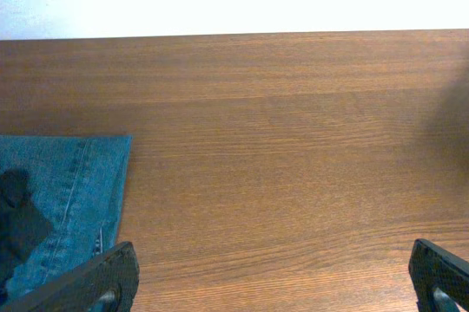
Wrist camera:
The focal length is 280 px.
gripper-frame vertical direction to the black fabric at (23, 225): down
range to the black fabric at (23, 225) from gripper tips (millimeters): 354
